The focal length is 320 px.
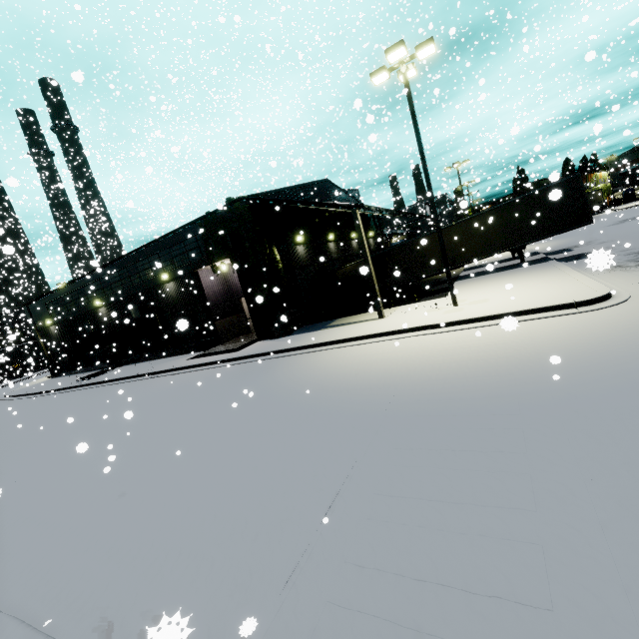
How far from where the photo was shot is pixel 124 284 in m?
24.1

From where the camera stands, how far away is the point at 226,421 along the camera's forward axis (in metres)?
8.53

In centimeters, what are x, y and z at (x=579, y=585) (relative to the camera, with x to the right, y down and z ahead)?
(219, 224, 269)

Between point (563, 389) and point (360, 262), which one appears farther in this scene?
point (360, 262)

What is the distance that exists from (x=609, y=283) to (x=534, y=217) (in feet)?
27.3

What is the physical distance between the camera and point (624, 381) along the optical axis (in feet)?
17.5

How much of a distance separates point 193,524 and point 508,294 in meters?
13.3

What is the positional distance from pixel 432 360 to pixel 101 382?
21635 millimetres

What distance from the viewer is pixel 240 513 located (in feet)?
15.5

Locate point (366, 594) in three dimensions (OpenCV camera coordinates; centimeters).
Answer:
(46, 266, 309)

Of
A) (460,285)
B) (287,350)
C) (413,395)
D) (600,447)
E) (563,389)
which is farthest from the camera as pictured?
(460,285)

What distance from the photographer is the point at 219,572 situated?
3809mm

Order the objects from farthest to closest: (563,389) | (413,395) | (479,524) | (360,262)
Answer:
(360,262) → (413,395) → (563,389) → (479,524)

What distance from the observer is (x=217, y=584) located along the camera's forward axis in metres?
3.65

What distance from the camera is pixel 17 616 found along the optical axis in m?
4.00

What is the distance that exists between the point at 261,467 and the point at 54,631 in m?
3.05

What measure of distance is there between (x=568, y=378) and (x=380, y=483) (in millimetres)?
4183

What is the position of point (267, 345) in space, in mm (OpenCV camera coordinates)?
(-2745, 1386, 16734)

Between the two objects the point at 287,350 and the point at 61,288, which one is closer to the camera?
the point at 287,350

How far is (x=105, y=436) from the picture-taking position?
33.3 feet

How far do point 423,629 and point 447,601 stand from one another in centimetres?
32

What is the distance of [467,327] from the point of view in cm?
1073

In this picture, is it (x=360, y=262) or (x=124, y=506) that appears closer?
(x=124, y=506)
